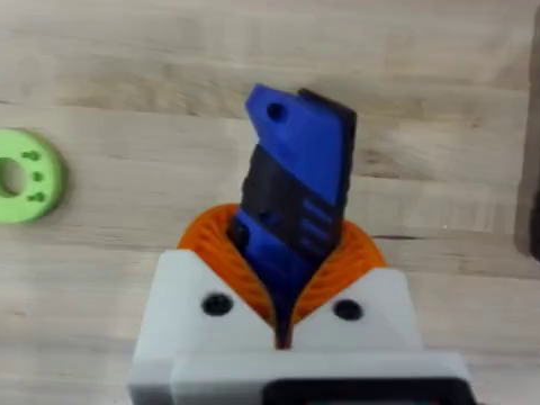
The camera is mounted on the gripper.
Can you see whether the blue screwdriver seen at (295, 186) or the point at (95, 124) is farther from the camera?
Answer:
the point at (95, 124)
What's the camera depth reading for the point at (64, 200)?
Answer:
roughly 40.4 centimetres
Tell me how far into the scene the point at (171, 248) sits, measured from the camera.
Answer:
roughly 41.2 centimetres
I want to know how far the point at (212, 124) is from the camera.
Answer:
roughly 39.7 centimetres
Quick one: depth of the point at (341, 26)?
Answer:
roughly 38.6 centimetres
